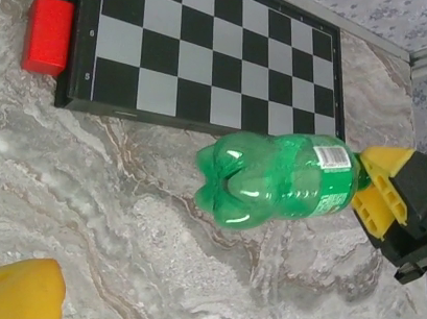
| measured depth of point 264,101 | 463 mm |
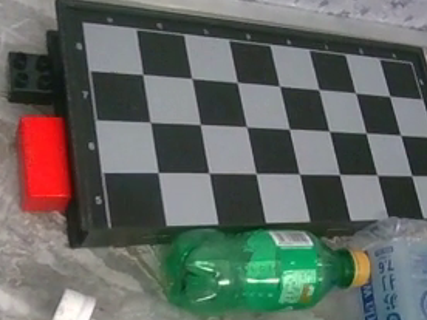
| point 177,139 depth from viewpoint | 453 mm |
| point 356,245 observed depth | 507 mm |
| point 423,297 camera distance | 461 mm |
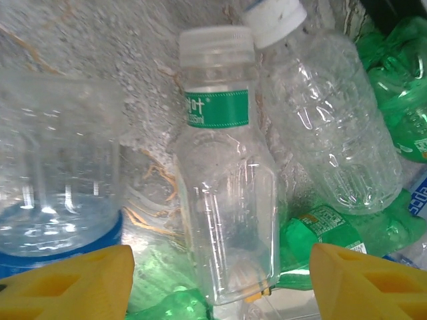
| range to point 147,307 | 218 mm |
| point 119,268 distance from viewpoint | 82 mm |
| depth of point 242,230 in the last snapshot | 153 mm |
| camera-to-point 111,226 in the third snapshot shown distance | 137 mm |
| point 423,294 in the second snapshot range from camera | 463 mm |
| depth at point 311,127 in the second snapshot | 512 mm |
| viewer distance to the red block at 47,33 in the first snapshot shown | 344 mm |
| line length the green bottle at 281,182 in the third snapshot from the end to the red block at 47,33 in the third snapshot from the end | 234 mm |
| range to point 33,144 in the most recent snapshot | 151 mm |
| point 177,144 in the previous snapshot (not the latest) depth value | 451 mm |
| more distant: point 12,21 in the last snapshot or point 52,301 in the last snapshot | point 12,21 in the last snapshot |
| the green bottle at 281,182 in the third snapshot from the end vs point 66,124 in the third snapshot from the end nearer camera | the green bottle at 281,182 in the third snapshot from the end |
